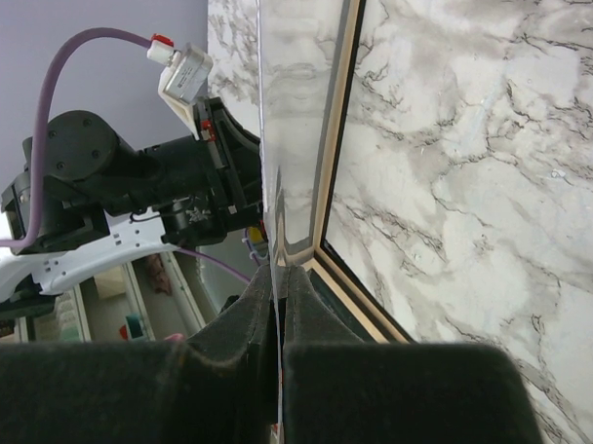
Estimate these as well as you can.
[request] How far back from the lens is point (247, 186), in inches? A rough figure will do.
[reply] Roughly 15 inches.
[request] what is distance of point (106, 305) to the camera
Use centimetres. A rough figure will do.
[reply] Its depth is about 268 centimetres.
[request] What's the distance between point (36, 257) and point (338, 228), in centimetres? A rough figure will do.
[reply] Looks like 32 centimetres.
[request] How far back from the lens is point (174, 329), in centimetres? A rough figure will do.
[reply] Close to 259 centimetres.
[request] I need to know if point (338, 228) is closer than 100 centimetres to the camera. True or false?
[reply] True.
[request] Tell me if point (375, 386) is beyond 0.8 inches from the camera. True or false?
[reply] True.
